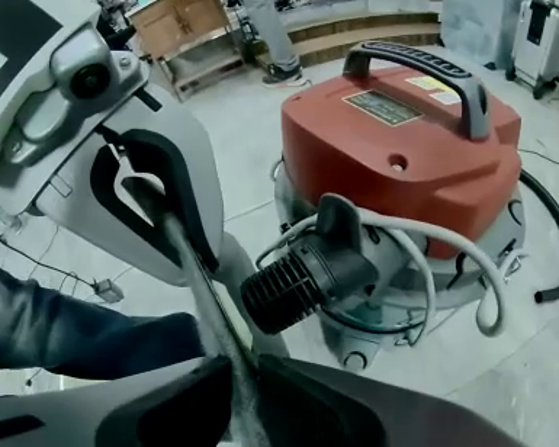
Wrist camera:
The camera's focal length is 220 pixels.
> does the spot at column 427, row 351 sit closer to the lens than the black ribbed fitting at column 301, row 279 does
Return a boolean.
false
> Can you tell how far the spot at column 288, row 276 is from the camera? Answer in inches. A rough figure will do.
About 6 in.
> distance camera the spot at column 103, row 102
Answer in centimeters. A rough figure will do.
It's 9 cm away.
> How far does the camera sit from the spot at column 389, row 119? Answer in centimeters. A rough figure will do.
It's about 16 cm away.
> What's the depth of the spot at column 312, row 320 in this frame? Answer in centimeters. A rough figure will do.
About 50 cm from the camera.
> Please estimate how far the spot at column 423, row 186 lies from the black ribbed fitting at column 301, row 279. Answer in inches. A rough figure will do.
Straight line: 4 in.
